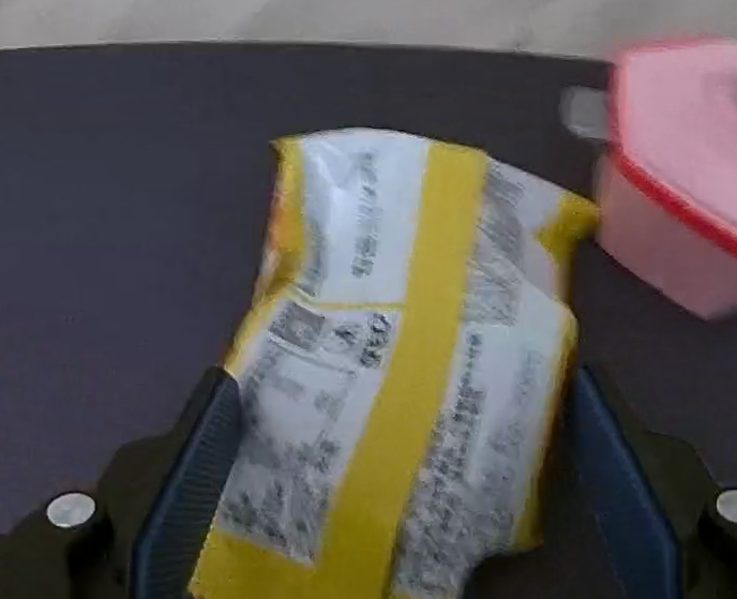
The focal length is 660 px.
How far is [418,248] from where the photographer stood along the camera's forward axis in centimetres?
12.9

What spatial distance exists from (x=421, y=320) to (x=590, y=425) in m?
0.037

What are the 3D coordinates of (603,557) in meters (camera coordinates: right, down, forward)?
(0.045, 0.052, 0.116)

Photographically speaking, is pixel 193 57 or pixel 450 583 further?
pixel 193 57

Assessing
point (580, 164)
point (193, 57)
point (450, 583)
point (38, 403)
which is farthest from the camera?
point (193, 57)

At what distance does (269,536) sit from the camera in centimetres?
11.1

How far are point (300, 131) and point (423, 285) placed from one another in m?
0.066

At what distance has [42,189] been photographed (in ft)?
0.529

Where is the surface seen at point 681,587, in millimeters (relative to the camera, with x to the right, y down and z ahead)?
(36, 35, 67)

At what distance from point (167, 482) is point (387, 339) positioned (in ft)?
0.165

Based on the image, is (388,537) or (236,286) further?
(236,286)

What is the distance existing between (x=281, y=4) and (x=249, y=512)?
0.688 ft

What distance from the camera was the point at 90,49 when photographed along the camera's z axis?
0.191 m

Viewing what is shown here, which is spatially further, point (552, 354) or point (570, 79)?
point (570, 79)

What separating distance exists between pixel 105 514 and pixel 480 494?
0.062 m

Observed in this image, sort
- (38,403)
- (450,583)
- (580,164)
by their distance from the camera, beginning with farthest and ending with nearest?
(580,164) > (38,403) > (450,583)

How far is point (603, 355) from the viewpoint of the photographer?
0.138 metres

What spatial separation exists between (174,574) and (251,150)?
0.113 metres

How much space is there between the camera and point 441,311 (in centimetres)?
12.2

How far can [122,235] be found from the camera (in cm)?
15.3

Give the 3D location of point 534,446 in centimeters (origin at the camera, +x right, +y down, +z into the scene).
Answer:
(2.9, 2.7, 11.4)

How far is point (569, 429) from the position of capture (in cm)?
11.3

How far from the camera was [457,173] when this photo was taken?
136mm
